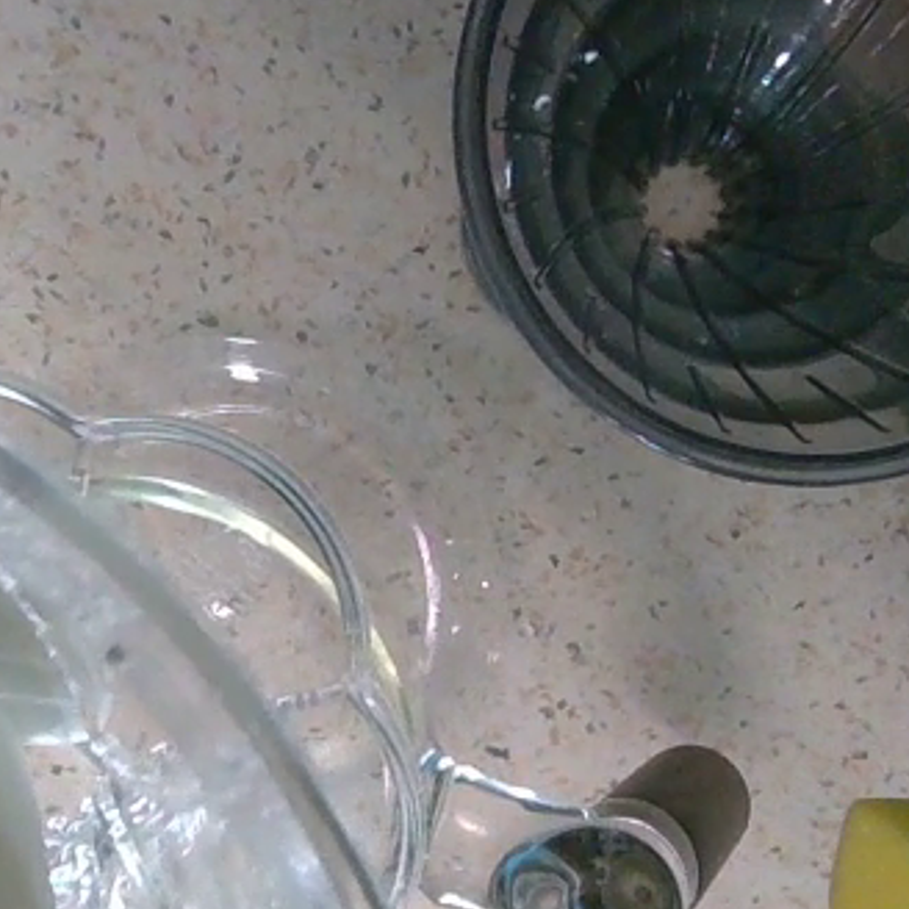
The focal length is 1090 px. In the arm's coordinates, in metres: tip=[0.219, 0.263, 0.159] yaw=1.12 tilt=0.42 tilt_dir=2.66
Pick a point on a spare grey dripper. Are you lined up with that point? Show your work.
Spare grey dripper: pixel (813, 139)
Where the gripper would land: (403, 584)
Error right in the image ≈ 0.080 m
Error up in the image ≈ 0.090 m
Image right, in the arm's axes = (cos(yaw), sin(yaw)) = (cos(1.12), sin(1.12)) = (0.436, 0.900)
Image up, in the arm's axes = (-sin(yaw), cos(yaw)) = (-0.900, 0.436)
Move = error right * image right + error up * image up = 0.080 * (0.436, 0.900) + 0.090 * (-0.900, 0.436) = (-0.046, 0.111) m
Goal = tip + move = (0.219, 0.263) + (-0.046, 0.111) = (0.173, 0.374) m
Length of the move = sqrt((-0.046)^2 + 0.111^2) = 0.120 m
Lined up (within 0.02 m)? 0.120 >= 0.02, so no
